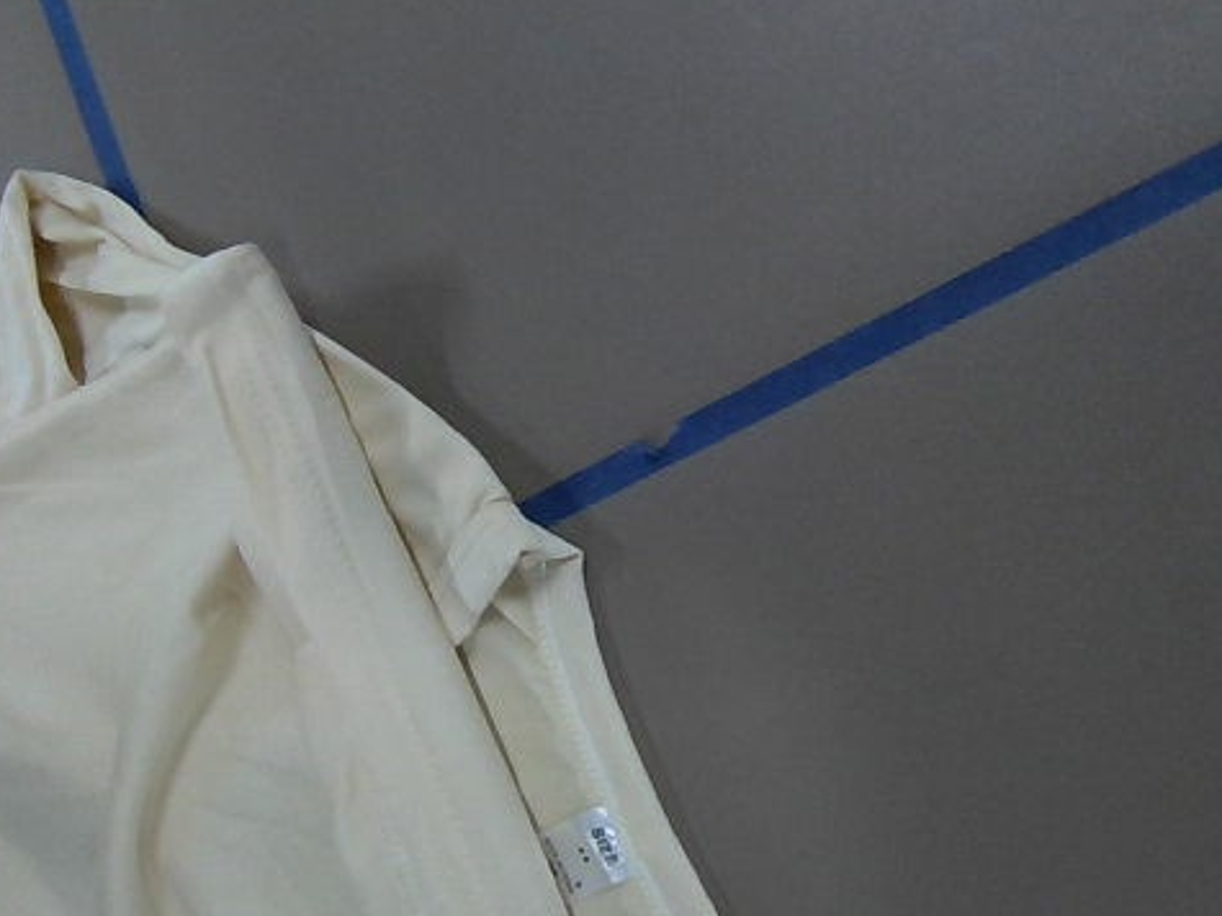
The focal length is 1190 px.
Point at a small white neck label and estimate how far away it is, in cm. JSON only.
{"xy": [587, 847], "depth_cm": 32.1}
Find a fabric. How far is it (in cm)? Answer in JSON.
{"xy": [250, 698], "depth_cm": 35.6}
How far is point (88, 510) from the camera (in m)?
0.382
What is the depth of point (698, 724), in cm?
31.2
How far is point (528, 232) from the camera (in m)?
0.332
